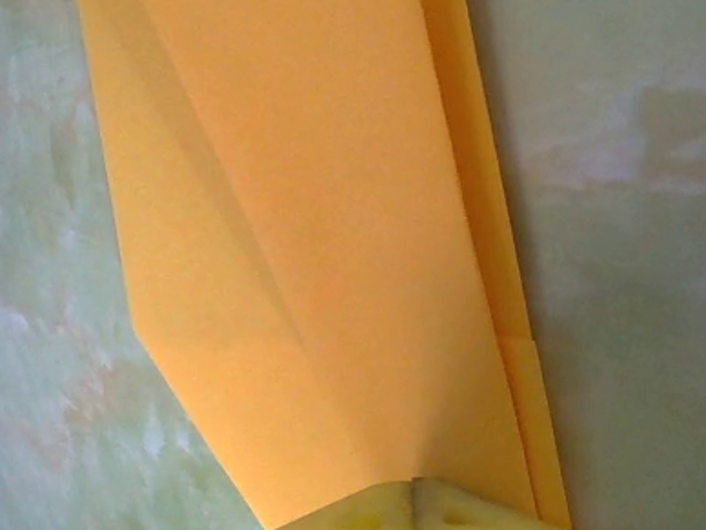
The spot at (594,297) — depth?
Approximately 7.0cm.
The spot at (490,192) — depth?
Approximately 7.5cm.
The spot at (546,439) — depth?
Approximately 7.7cm.
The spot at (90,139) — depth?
Approximately 15.2cm.
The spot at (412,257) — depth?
Approximately 8.2cm.
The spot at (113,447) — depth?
Approximately 18.2cm.
